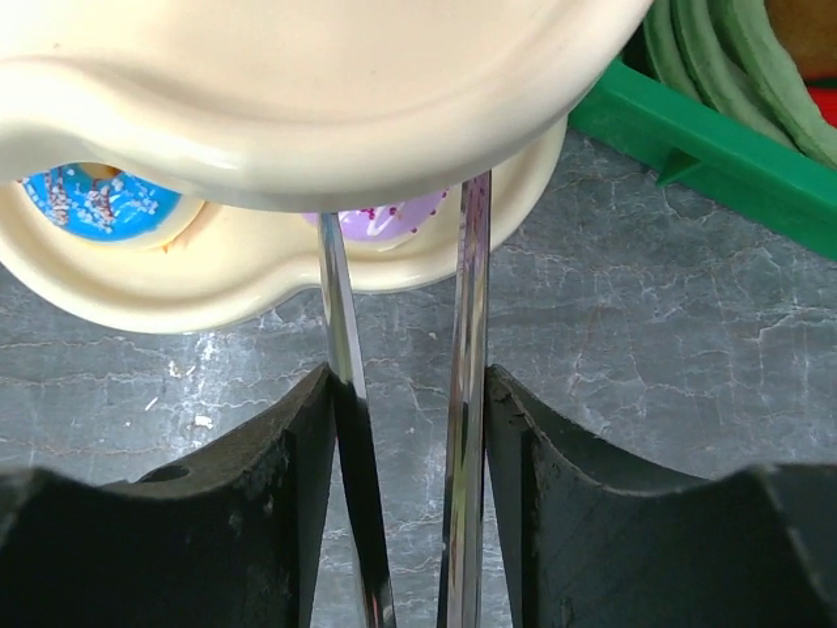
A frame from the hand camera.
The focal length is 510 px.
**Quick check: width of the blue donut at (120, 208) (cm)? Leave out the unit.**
2.2

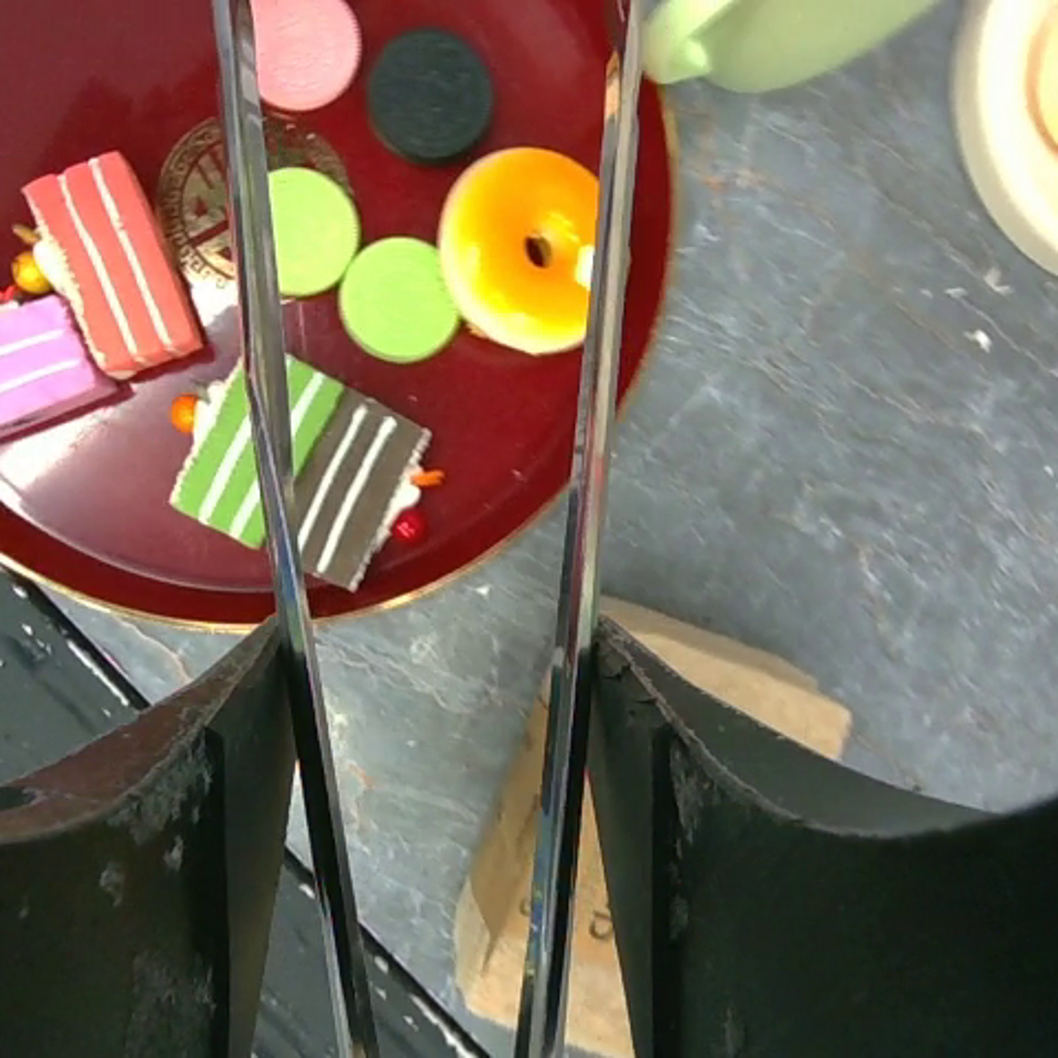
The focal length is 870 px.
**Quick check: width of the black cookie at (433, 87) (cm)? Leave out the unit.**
4.5

